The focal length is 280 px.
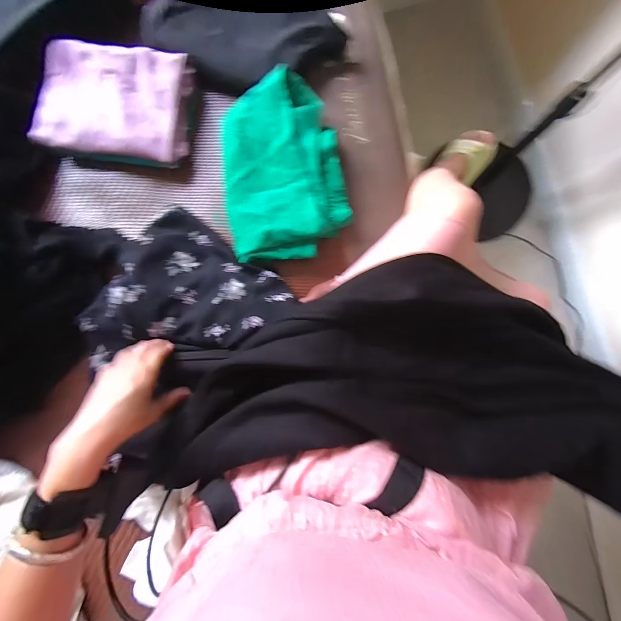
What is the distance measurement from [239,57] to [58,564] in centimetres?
63.9

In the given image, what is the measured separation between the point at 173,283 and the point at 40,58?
1.378 ft

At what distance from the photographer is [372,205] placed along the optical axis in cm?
45.7

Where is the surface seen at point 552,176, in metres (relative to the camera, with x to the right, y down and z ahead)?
(0.739, -0.408, 0.856)

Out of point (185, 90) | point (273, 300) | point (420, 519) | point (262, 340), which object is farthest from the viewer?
point (185, 90)

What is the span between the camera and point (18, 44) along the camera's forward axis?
16.45 inches

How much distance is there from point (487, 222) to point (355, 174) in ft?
2.356

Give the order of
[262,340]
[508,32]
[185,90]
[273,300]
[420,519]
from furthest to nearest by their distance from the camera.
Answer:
1. [508,32]
2. [185,90]
3. [273,300]
4. [262,340]
5. [420,519]

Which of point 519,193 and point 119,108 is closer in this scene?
point 119,108

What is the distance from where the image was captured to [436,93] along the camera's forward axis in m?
0.989

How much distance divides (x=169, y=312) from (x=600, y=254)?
111.5 cm

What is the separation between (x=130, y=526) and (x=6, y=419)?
10.06 inches

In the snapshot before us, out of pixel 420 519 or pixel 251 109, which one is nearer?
pixel 420 519

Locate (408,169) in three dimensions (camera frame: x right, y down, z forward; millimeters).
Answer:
(168, -241, 480)

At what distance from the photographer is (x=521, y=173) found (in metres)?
0.895

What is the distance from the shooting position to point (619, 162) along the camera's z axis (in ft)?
2.300

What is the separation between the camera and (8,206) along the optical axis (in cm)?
44.6

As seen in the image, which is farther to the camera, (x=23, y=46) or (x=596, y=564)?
(x=596, y=564)

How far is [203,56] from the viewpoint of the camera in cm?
42.6

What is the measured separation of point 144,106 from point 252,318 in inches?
14.94

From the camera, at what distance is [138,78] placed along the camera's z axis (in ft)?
1.403

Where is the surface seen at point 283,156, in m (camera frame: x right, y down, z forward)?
(-0.040, -0.228, 0.415)

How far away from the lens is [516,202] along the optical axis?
935 millimetres
